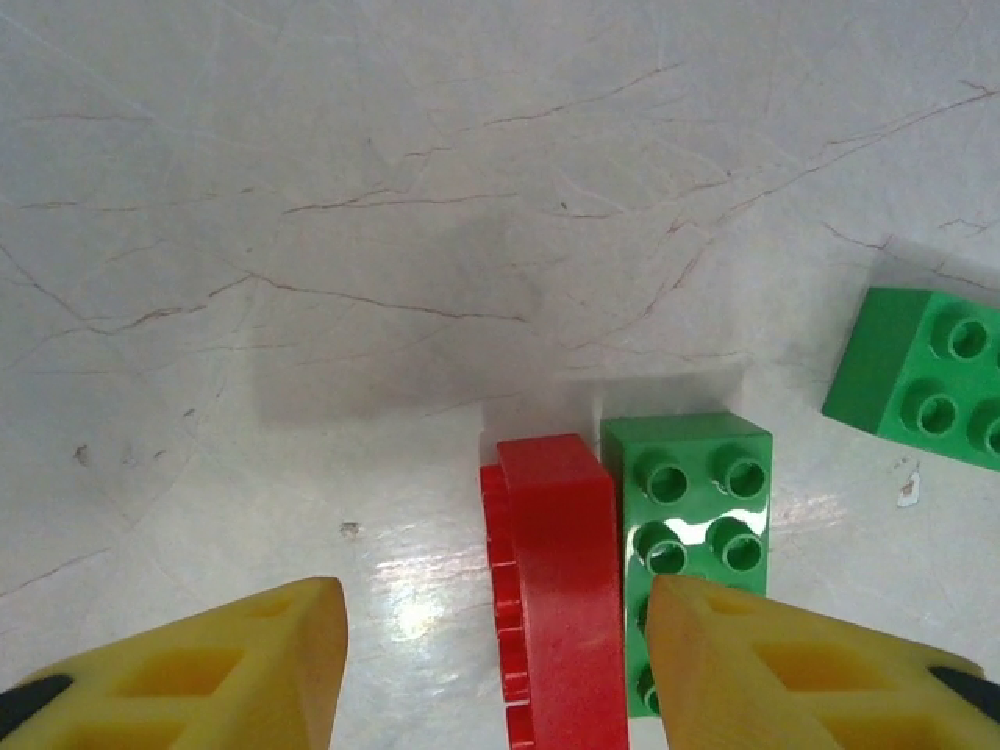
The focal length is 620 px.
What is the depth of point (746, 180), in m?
0.13
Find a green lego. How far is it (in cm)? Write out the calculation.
Pixel: (917, 375)
Edges: (909, 443), (954, 295)
Size in pixels = √((954 − 909)² + (443 − 295)²) = 155 px
Actual size ≈ 3.1 cm
Distance from the camera = focal length × actual size / size in pixels = 620 × 3.1 / 155 = 12.4 cm
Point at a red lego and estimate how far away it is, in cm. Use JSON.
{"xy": [550, 508], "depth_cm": 10.6}
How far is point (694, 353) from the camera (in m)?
0.14
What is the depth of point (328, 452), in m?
0.14
